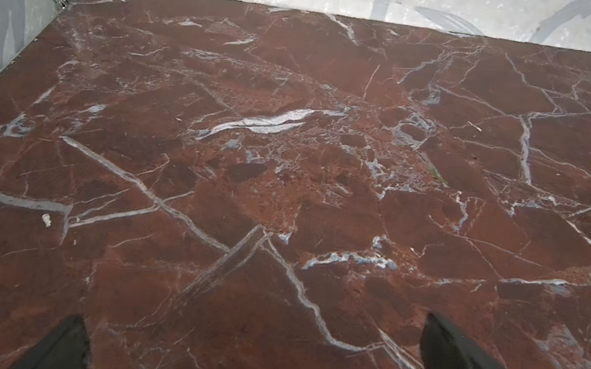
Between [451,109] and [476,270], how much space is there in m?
0.145

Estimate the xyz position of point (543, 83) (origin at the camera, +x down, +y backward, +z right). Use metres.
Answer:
(-0.099, -0.366, 0.247)

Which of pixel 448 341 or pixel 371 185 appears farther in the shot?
pixel 371 185

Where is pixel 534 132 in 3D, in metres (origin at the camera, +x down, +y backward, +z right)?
(-0.044, -0.314, 0.201)

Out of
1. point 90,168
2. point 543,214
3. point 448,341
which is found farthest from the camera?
point 543,214

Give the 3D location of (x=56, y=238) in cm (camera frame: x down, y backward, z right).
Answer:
(2.8, -17.9, -13.4)

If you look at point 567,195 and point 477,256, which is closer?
point 477,256

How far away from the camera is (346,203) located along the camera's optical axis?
0.764 feet

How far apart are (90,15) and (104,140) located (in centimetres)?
17.1

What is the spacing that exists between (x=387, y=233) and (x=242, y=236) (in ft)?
0.296

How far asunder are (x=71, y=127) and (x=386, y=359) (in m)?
0.238

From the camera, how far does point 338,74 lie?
316 millimetres

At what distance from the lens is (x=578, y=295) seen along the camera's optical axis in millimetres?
228

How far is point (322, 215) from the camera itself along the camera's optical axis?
0.734 feet

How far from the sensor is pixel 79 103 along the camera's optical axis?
23.6 cm

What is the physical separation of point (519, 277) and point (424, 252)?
2.17 inches

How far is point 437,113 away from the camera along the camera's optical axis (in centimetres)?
30.7

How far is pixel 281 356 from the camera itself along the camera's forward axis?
0.173 metres

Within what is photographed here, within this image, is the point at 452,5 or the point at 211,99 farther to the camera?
the point at 452,5

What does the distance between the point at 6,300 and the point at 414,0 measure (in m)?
0.470

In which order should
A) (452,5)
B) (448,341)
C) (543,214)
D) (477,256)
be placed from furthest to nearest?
(452,5) > (543,214) > (477,256) > (448,341)

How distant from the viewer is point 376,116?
290 millimetres

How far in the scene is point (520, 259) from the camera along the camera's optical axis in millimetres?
235
